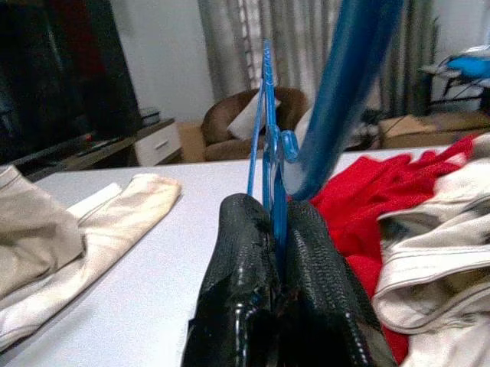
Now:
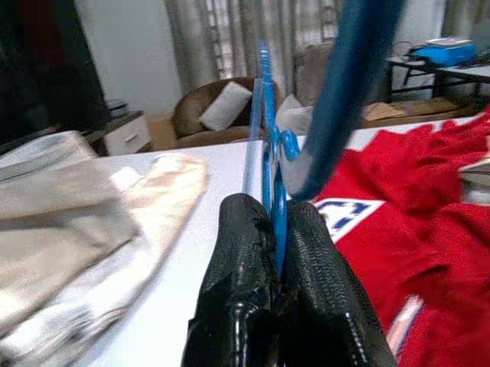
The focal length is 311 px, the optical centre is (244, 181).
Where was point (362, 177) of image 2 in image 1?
hidden
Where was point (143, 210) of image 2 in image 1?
[98, 230]
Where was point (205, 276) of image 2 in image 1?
on the gripper
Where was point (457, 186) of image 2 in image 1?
[375, 233]
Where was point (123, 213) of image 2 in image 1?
[68, 235]
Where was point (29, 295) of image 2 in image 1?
out of view
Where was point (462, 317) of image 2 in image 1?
out of view
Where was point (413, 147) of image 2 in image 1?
[378, 180]
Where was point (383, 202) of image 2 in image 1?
hidden
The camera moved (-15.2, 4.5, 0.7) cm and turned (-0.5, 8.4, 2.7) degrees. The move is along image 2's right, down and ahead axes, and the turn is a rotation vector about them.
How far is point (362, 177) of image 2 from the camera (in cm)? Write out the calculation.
Same point in image 1: hidden, so can't triangulate
Depth by eye ≈ 40.8 cm
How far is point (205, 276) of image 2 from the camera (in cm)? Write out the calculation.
Same point in image 1: it moves with the camera, so can't triangulate
Depth by eye ≈ 6.6 cm
